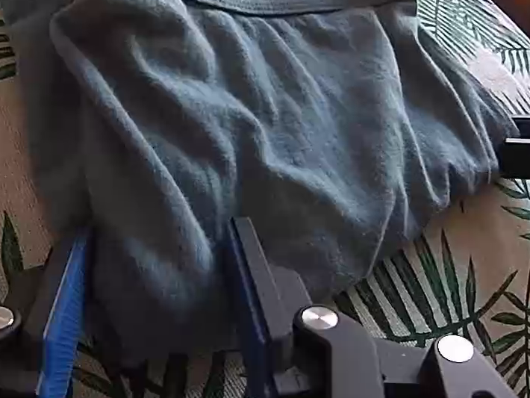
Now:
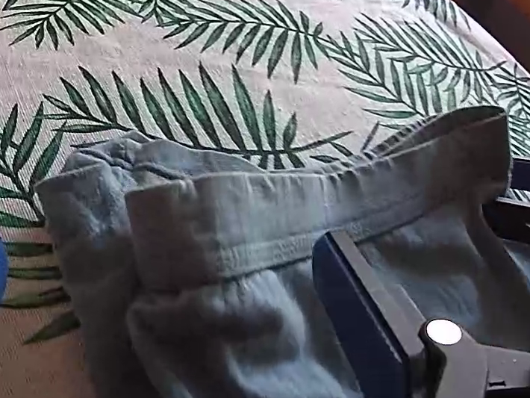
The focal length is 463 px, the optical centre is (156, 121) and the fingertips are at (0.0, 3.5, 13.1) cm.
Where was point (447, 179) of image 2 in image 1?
out of view
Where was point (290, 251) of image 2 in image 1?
out of view
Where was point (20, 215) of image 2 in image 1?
out of view
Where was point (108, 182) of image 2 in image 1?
out of view
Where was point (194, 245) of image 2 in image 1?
out of view
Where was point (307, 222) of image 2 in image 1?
out of view
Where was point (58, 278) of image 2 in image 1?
[6, 41]
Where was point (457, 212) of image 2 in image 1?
[369, 17]
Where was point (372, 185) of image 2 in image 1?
out of view
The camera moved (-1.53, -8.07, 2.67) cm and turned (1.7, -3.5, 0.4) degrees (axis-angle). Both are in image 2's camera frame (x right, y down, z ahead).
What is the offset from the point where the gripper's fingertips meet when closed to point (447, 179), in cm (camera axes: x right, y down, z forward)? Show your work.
Match in image 1: out of view, so can't triangulate
Depth ≈ 16.9 cm
Right of the camera ≈ 12.5 cm
Down from the camera ≈ 2.5 cm
Offset = (right, down, depth) − fingertips = (12.5, 2.5, 16.9) − (0.0, 3.5, 13.1) = (12.5, -1.0, 3.8) cm
Between the fingers? no
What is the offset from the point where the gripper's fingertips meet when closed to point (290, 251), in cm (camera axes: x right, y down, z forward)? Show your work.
Match in image 1: out of view, so can't triangulate
Depth ≈ 13.7 cm
Right of the camera ≈ 4.2 cm
Down from the camera ≈ 4.1 cm
Offset = (right, down, depth) − fingertips = (4.2, 4.1, 13.7) − (0.0, 3.5, 13.1) = (4.2, 0.6, 0.6) cm
Between the fingers? maybe
